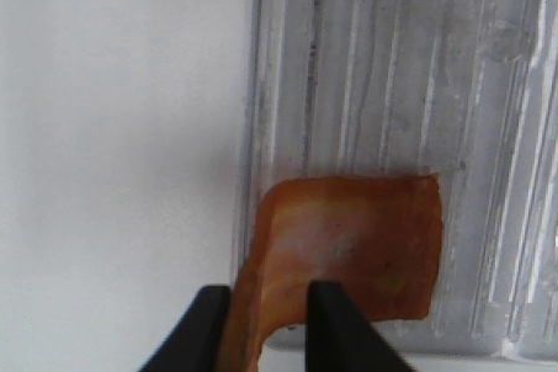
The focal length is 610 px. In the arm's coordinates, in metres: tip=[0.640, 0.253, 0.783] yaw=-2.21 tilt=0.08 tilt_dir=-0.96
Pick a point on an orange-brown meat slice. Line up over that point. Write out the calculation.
Orange-brown meat slice: at (349, 243)
Where the gripper would land: (258, 234)
Error right in the picture ≈ 0.026 m
Error up in the picture ≈ -0.003 m
Picture right, in the arm's axes = (cos(yaw), sin(yaw)) = (cos(-2.21), sin(-2.21)) = (-0.597, -0.803)
Picture up, in the arm's axes = (-sin(yaw), cos(yaw)) = (0.803, -0.597)
Move = error right × picture right + error up × picture up = 0.026 × (-0.597, -0.803) + (-0.003) × (0.803, -0.597) = (-0.018, -0.019) m
New position = tip + move = (0.640, 0.253) + (-0.018, -0.019) = (0.622, 0.234) m
Distance to move = √((-0.018)² + (-0.019)²) = 0.026 m
Lined up to begin with (within 0.02 m)? 0.026 ≥ 0.02, so no
